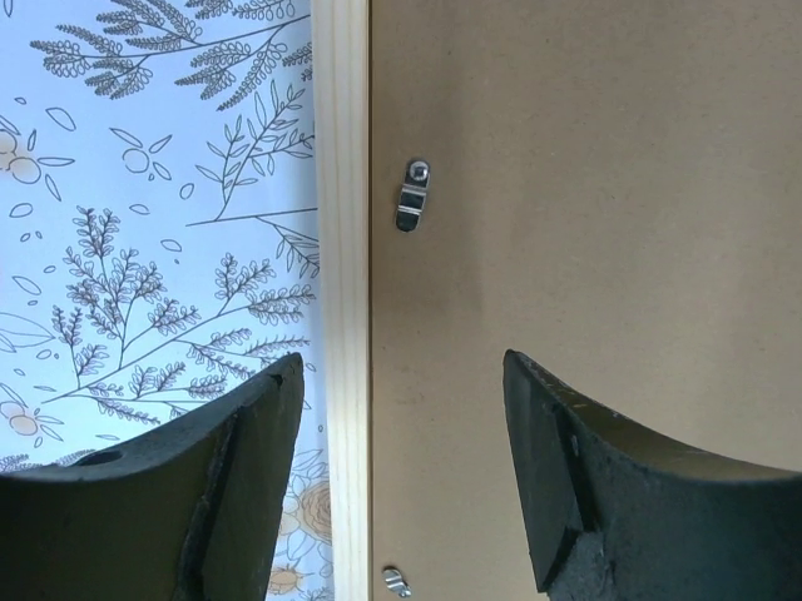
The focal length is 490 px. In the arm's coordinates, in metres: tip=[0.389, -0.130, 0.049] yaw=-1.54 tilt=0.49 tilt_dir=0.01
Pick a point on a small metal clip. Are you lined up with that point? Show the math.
Small metal clip: at (416, 175)
Where the gripper would land: (401, 325)
Error right in the image ≈ 0.006 m
Error up in the image ≈ 0.053 m
Image right, in the arm's axes = (cos(yaw), sin(yaw)) = (cos(-1.54), sin(-1.54)) = (0.031, -1.000)
Image up, in the arm's axes = (-sin(yaw), cos(yaw)) = (1.000, 0.031)
Move = error right × image right + error up × image up = 0.006 × (0.031, -1.000) + 0.053 × (1.000, 0.031) = (0.053, -0.004) m
Goal = tip + move = (0.389, -0.130) + (0.053, -0.004) = (0.442, -0.134) m
Distance to move = √(0.053² + (-0.004)²) = 0.053 m
Lined up (within 0.02 m)? 0.053 ≥ 0.02, so no
